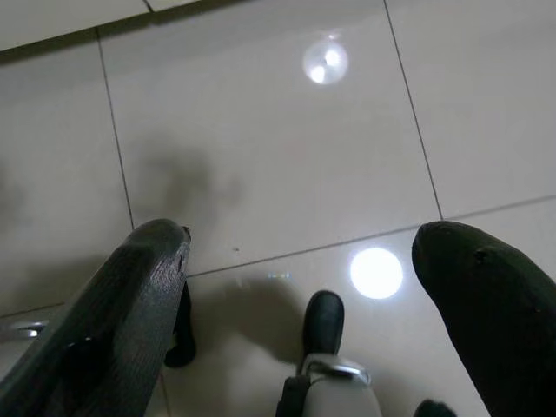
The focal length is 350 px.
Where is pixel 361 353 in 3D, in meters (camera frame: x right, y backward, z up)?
(0.159, -0.626, -0.273)

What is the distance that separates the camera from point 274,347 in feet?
2.10

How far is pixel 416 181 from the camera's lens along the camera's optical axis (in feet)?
2.10

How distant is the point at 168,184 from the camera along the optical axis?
2.221 feet

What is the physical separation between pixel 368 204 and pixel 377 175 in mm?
58

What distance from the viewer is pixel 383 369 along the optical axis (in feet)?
2.04

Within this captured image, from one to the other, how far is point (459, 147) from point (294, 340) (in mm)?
470

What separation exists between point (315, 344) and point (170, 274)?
57.7 centimetres

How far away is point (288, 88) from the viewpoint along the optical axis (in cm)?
67.2

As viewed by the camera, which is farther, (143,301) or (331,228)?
(331,228)

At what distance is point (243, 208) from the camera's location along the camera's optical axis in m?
0.66

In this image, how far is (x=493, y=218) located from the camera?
0.63 m

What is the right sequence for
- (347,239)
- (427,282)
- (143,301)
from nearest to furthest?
(143,301) < (427,282) < (347,239)

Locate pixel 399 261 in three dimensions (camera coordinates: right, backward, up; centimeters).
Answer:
(23.0, -63.8, -10.8)

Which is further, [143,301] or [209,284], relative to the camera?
[209,284]

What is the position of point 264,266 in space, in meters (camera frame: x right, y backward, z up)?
(-0.018, -0.648, -0.119)

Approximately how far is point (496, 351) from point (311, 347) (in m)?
0.58

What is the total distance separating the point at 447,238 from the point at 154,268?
0.07 metres

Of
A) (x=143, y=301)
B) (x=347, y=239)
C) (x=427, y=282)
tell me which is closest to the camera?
(x=143, y=301)

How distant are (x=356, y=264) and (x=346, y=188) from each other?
0.462ft

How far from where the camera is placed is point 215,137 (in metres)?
0.68

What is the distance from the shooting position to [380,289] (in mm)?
635

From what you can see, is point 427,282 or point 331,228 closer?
point 427,282
